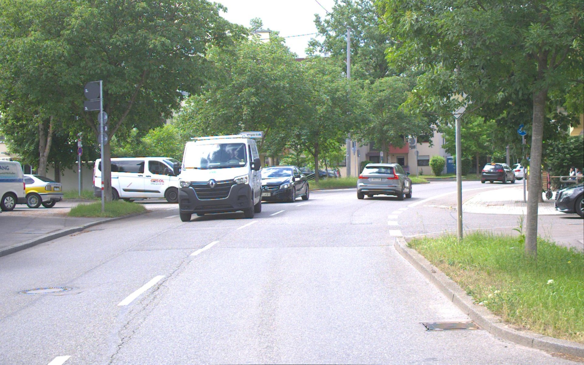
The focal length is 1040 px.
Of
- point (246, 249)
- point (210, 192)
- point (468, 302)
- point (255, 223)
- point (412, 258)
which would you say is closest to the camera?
point (468, 302)

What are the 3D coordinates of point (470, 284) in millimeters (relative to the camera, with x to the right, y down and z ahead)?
(2055, 1197, 11855)

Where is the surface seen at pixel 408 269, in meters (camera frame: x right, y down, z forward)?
(1.68, 1.28, 14.89)

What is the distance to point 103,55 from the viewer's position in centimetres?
3327

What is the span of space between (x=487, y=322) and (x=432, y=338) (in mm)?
722

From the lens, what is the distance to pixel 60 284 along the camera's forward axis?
13677 mm

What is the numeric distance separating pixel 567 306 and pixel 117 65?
25958mm

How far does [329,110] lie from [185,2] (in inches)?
1242

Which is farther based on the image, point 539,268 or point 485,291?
point 539,268

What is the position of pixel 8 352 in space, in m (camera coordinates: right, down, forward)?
(-2.29, 1.41, 8.49)

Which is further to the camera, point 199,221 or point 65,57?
point 65,57

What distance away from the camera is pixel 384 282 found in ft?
43.6

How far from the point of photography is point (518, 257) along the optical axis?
13299 millimetres

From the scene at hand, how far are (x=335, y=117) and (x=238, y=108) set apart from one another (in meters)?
12.8

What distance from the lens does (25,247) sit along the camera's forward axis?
68.5 feet

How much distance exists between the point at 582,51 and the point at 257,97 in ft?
132

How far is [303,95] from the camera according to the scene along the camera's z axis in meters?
57.1

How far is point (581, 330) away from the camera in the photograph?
856cm

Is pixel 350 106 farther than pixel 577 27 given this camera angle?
Yes

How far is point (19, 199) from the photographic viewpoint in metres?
39.4

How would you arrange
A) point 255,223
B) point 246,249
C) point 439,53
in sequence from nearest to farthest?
point 439,53
point 246,249
point 255,223

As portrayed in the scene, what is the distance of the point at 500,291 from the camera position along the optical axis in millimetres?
10799

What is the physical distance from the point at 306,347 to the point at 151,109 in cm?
2976
